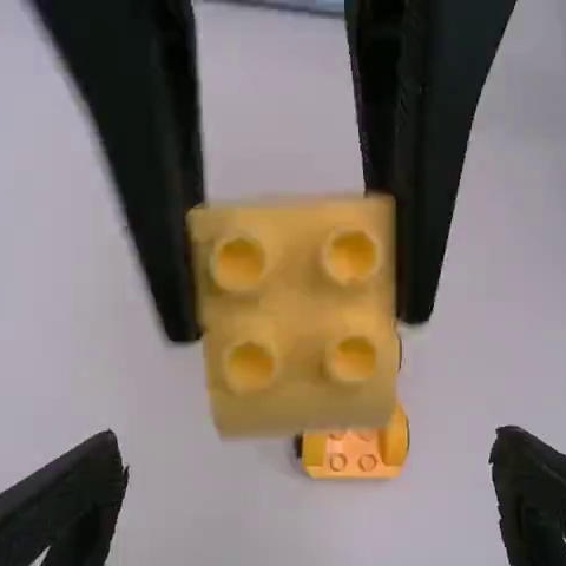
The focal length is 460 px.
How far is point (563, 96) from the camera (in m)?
0.413
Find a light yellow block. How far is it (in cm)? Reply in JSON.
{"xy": [295, 276], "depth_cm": 7.0}
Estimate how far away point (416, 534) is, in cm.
24.9
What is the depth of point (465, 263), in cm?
32.7
